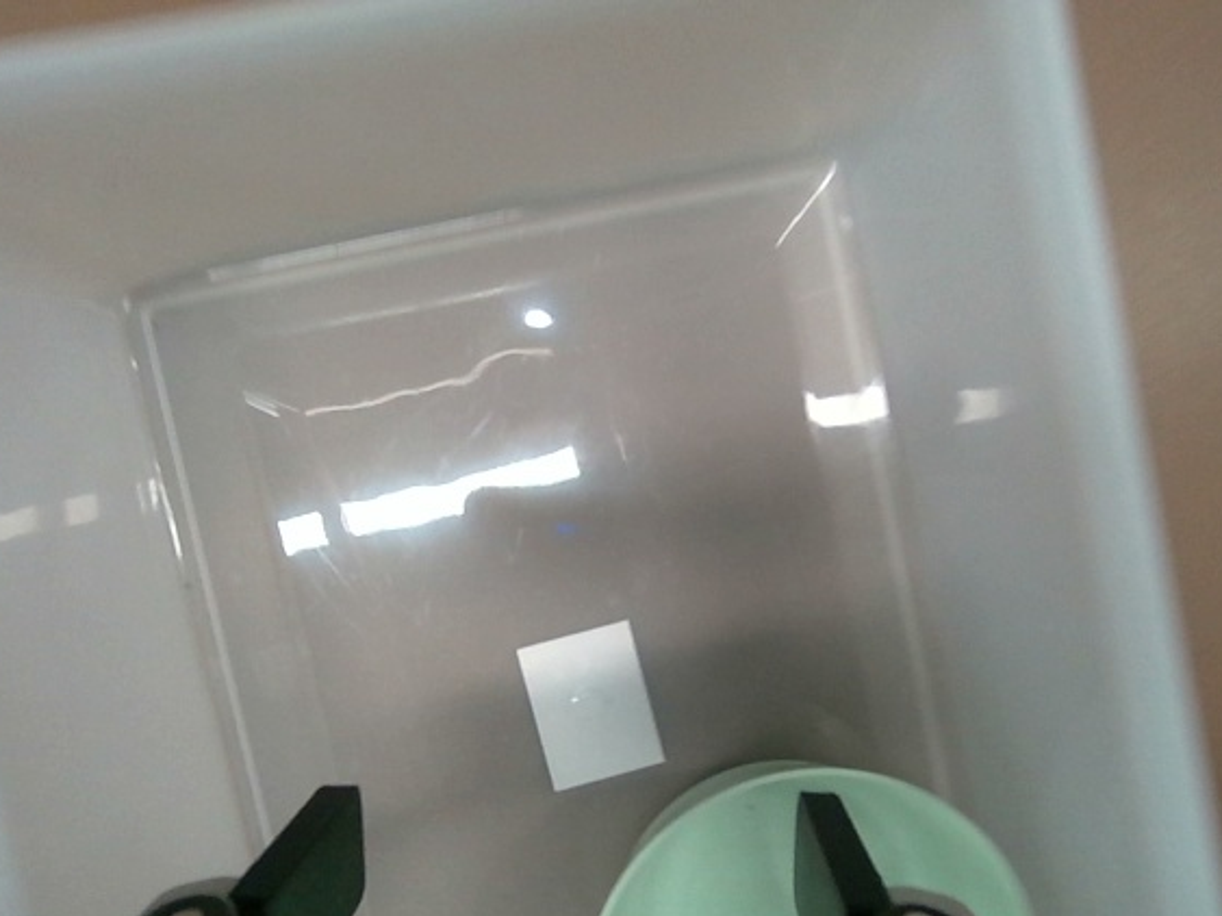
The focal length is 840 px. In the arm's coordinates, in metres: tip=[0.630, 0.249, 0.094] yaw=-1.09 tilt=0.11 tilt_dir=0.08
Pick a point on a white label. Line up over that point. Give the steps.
White label: pixel (595, 700)
Going straight down, the gripper lands at: (588, 736)
Error right in the picture ≈ 0.002 m
Error up in the picture ≈ 0.011 m
Picture right, in the arm's axes = (cos(yaw), sin(yaw)) = (cos(-1.09), sin(-1.09)) = (0.462, -0.887)
Picture up, in the arm's axes = (-sin(yaw), cos(yaw)) = (0.887, 0.462)
Move = error right * picture right + error up * picture up = 0.002 * (0.462, -0.887) + 0.011 * (0.887, 0.462) = (0.011, 0.003) m
New position = tip + move = (0.630, 0.249) + (0.011, 0.003) = (0.641, 0.252) m
Distance to move = sqrt(0.011^2 + 0.003^2) = 0.011 m
Lined up before moving (within 0.02 m)? 0.011 < 0.02, so yes
